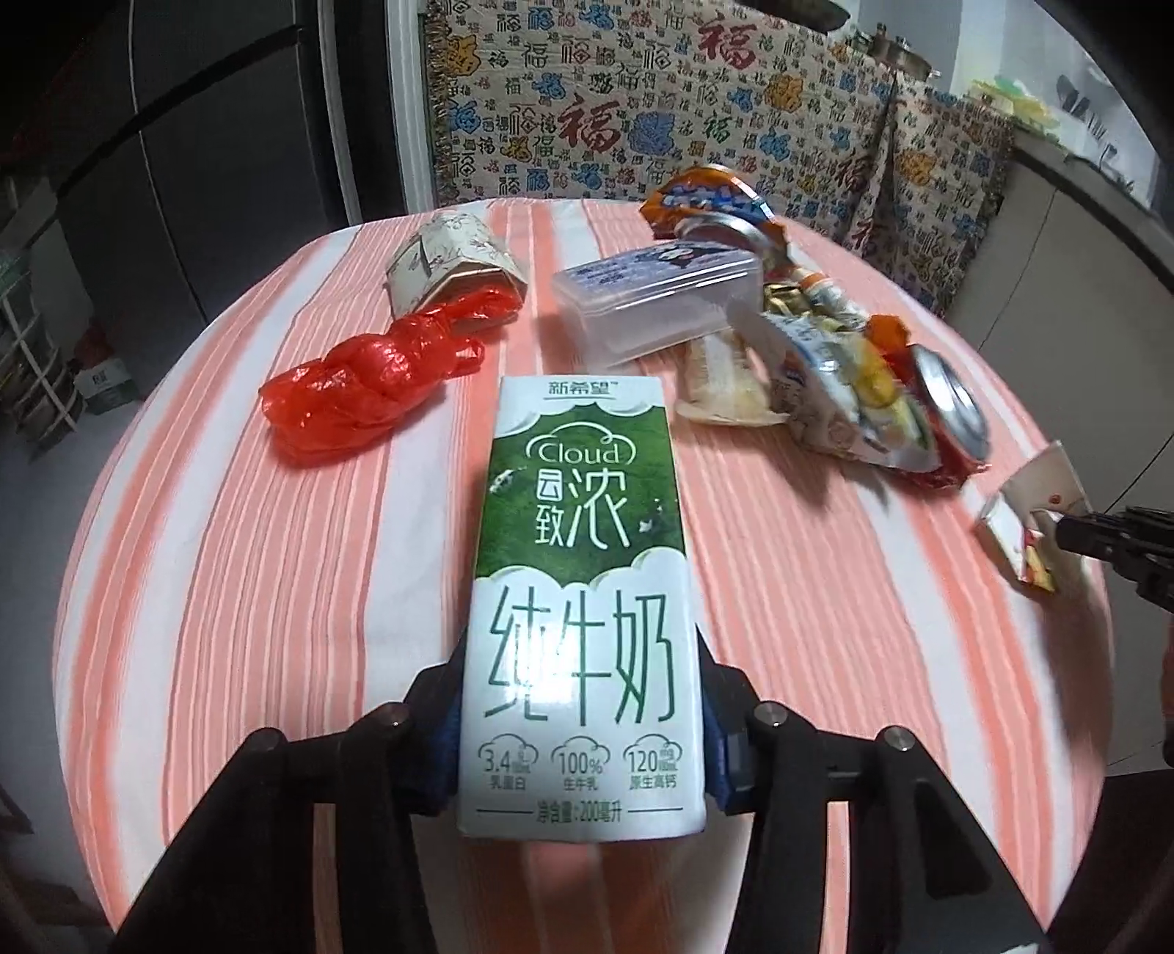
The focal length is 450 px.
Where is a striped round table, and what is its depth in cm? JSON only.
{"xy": [219, 585], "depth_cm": 13.1}
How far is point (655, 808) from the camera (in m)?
0.07
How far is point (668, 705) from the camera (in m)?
0.08
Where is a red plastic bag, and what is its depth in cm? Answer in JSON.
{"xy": [358, 380], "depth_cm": 15.8}
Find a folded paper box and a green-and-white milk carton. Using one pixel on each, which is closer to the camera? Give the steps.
Folded paper box: at (449, 265), depth ≈ 19.3 cm
Green-and-white milk carton: at (579, 585), depth ≈ 9.5 cm
Comparison: 9.5 < 19.3
Answer: green-and-white milk carton
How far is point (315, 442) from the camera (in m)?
0.16
